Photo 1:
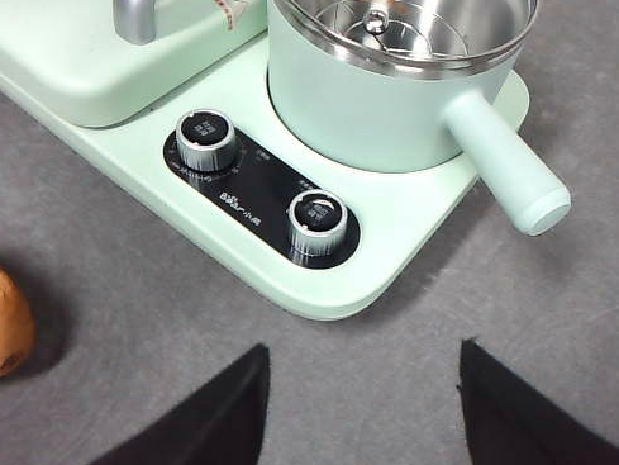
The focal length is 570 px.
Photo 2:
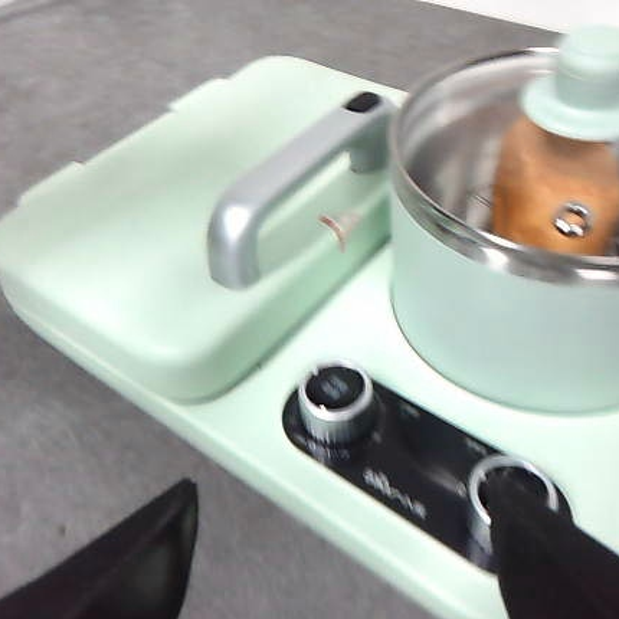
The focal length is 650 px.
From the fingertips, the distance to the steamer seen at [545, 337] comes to 16.0 cm.
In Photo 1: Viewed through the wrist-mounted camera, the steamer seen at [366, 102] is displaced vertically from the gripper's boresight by 2.2 cm up.
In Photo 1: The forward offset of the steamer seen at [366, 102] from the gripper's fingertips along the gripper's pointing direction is 21.1 cm.
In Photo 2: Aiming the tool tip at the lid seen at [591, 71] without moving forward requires 9.3 cm right and 7.9 cm up.
